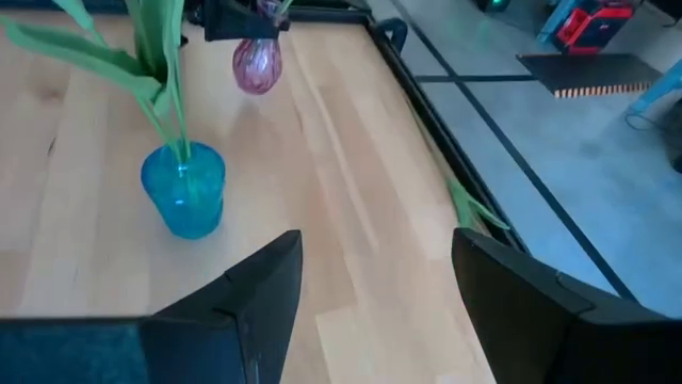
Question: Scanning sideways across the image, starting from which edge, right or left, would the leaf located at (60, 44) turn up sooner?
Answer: left

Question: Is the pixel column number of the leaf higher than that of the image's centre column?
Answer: no

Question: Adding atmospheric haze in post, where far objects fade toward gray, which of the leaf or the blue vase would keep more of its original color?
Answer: the leaf

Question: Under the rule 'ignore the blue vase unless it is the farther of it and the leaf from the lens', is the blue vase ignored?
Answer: no

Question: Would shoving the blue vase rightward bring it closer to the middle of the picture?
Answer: yes

